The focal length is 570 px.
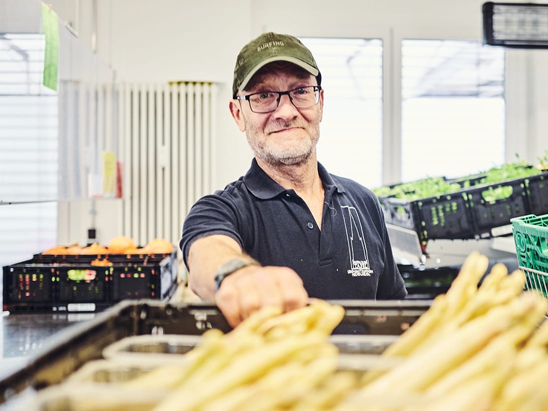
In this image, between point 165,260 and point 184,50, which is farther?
point 184,50

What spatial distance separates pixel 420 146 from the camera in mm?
5259

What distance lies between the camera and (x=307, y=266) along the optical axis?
1.66m

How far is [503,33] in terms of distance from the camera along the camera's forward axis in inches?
152

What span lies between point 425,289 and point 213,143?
251 centimetres

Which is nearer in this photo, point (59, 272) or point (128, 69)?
point (59, 272)

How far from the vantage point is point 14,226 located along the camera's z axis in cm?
472

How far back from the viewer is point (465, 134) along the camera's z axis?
17.3 feet

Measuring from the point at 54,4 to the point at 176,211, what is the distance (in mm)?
2149

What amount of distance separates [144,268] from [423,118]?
337cm

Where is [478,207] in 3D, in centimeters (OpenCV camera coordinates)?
(100, 1, 275)

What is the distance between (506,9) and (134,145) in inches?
124

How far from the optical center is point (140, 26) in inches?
200

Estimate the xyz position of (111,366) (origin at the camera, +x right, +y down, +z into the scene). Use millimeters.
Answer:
(-155, 154, 559)

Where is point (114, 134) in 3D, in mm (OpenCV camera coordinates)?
(-1284, -572, 4704)

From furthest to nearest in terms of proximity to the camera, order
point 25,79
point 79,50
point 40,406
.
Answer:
1. point 79,50
2. point 25,79
3. point 40,406

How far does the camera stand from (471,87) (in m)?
5.26

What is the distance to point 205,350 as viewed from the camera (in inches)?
19.5

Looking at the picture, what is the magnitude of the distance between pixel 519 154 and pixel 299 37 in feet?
7.81

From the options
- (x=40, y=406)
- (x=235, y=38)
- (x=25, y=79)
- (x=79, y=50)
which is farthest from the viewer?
(x=235, y=38)

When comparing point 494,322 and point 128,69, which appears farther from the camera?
point 128,69

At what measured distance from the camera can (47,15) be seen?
2.65 m

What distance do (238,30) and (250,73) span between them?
3.66m
